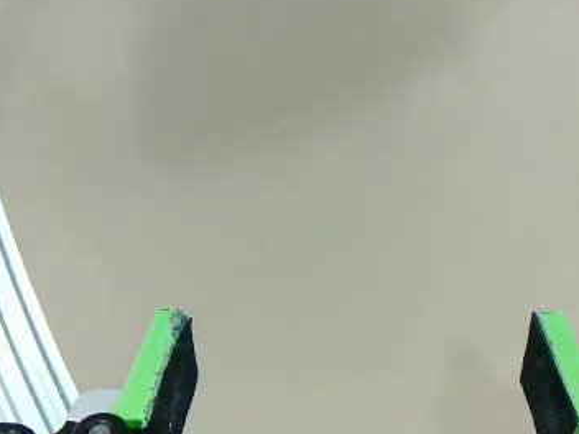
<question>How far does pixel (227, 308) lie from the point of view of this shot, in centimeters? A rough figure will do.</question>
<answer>approximately 40 centimeters</answer>
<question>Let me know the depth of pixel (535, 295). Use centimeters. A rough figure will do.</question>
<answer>approximately 39 centimeters</answer>
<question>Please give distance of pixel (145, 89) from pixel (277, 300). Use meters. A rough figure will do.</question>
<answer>approximately 0.18 meters</answer>
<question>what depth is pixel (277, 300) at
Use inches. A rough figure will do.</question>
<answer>approximately 16 inches</answer>
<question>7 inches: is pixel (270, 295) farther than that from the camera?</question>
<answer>yes</answer>
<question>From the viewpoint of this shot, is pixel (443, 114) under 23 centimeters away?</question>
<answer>no</answer>
